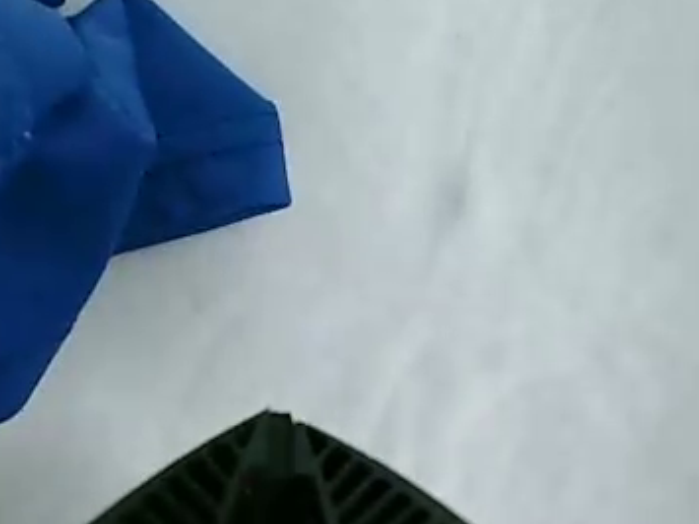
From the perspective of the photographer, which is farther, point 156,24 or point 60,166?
point 156,24

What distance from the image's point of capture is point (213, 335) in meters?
0.17

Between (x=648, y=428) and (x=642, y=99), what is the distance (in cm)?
6.3

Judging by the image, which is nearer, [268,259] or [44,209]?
[44,209]

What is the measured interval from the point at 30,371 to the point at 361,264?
6.4cm

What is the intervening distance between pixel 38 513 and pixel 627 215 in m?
0.13

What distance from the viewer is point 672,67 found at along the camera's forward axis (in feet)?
0.56

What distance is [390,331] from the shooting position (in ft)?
0.56

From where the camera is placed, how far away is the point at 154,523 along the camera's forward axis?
103 mm

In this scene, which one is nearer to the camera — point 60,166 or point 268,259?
point 60,166

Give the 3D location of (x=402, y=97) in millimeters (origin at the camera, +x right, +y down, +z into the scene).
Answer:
(10, -32, 173)

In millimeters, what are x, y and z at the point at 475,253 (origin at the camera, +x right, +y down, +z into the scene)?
(24, -2, 172)

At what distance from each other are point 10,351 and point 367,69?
8.3 cm

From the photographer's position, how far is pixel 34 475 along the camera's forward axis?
0.571 feet

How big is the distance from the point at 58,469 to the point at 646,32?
0.14 meters

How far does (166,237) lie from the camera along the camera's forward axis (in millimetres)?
170

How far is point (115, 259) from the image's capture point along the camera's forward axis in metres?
0.17

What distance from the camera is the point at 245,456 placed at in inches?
4.64

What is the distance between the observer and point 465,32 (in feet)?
0.57

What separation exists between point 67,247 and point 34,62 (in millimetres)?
30

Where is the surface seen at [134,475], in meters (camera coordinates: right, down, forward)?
(-0.043, 0.042, 0.174)
